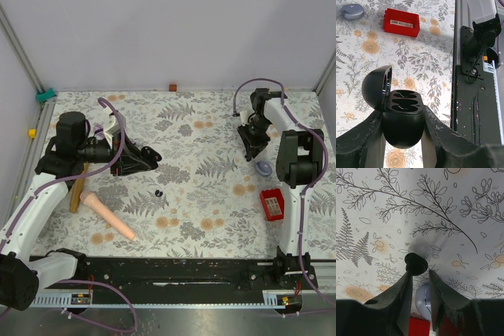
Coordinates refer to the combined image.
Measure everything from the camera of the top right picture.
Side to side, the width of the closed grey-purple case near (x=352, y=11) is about 6.2 centimeters.
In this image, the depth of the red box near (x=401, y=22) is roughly 59.5 centimeters.
